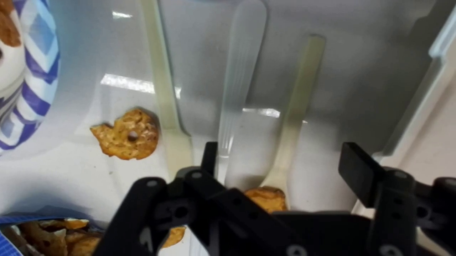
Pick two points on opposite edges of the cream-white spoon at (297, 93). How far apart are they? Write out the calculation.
Physical span ≈ 10.2 cm
Edge pixels: (277, 188), (310, 36)
Span in pixels = √((310 − 277)² + (188 − 36)²) = 156 px
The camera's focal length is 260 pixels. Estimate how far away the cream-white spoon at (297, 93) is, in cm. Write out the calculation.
Depth = focal length × physical span / span in pixels = 260 × 10.2 / 156 = 17.0 cm
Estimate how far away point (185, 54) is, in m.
0.147
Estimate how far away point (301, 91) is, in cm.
15.7
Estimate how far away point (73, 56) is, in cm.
14.6
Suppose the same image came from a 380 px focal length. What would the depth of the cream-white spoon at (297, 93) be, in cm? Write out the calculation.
Depth = focal length × physical span / span in pixels = 380 × 10.2 / 156 = 24.8 cm
